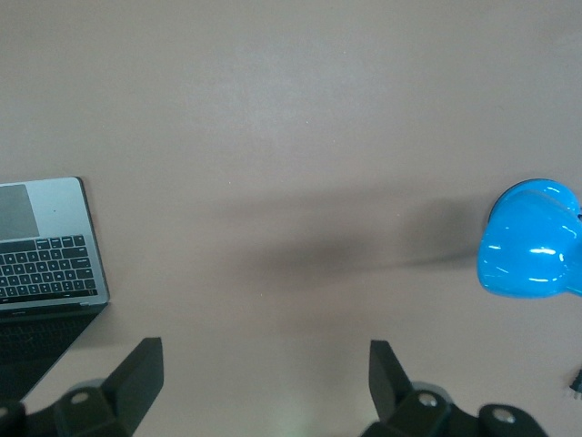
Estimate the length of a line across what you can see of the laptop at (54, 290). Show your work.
Actual span ~ 26.6 cm
Endpoints: (54, 178), (54, 363)
Span in pixels = 363 - 178 = 185 px
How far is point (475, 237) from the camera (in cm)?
55.8
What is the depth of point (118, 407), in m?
0.113
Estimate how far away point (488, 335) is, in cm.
59.8
